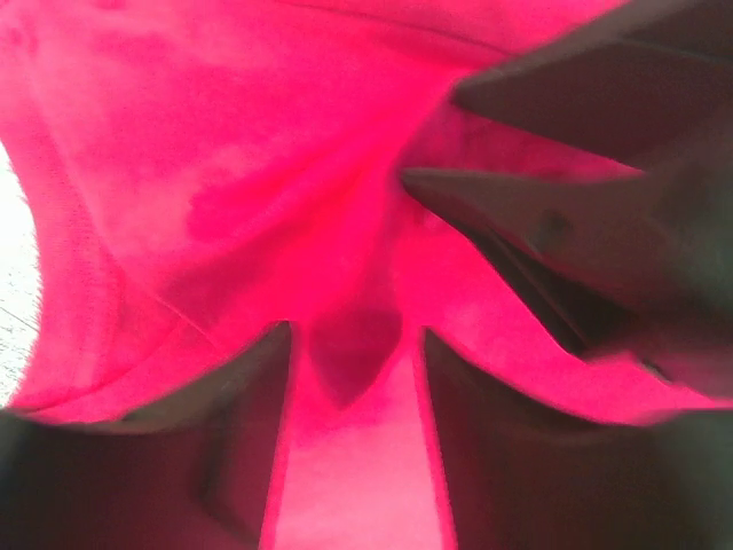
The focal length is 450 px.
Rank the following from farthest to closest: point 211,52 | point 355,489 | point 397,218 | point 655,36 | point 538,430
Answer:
point 355,489, point 397,218, point 211,52, point 655,36, point 538,430

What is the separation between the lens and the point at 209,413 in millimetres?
76

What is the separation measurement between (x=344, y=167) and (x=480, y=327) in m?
0.09

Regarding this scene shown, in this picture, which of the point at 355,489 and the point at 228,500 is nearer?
the point at 228,500

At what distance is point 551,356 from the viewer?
20.2 centimetres

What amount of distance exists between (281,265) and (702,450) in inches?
5.82

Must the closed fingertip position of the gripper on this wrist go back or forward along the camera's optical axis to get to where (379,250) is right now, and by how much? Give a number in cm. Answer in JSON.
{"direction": "forward", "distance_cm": 1.9}

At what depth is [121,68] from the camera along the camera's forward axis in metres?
0.14

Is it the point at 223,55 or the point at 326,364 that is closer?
the point at 223,55

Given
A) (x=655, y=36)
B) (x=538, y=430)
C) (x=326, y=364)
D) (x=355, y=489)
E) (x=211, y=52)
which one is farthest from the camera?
(x=355, y=489)

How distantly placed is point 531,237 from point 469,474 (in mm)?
45

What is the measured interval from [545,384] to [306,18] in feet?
0.59

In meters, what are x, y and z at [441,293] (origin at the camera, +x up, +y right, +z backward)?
(-0.006, 0.034, -0.184)

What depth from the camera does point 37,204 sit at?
155 millimetres

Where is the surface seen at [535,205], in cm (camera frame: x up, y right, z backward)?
(1.5, 3.5, -8.9)

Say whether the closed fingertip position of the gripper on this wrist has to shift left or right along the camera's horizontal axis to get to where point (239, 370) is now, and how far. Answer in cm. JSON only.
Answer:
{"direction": "left", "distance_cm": 2.5}

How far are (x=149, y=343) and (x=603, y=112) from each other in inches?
6.74

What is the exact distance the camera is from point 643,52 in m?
0.10

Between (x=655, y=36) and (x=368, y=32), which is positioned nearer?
(x=655, y=36)

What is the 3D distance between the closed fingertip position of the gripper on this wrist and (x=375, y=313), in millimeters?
31

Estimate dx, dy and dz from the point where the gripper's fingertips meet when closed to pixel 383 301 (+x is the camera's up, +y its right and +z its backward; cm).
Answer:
(0.9, 1.1, -2.9)

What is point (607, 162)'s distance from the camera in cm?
16.9

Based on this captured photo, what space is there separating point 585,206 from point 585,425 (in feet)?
0.12

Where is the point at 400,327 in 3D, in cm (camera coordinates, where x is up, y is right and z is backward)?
(-2.0, 1.8, -18.7)

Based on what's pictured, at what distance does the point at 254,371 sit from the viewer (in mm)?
99

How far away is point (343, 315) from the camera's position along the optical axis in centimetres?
17.6

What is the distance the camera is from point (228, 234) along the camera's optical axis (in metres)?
0.16
